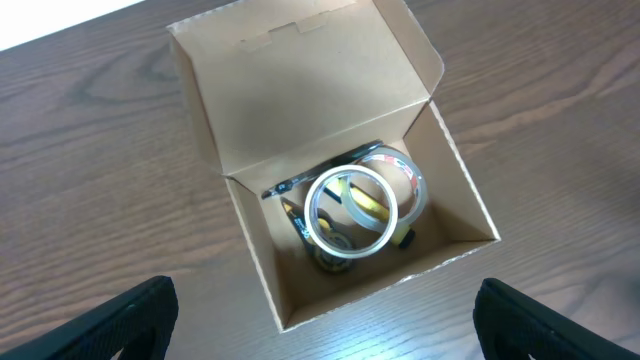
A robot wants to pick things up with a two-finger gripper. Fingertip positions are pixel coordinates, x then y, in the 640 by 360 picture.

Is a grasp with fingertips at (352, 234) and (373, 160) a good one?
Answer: Yes

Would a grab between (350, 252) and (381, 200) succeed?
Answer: No

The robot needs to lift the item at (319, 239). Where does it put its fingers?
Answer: [[337, 215], [395, 236]]

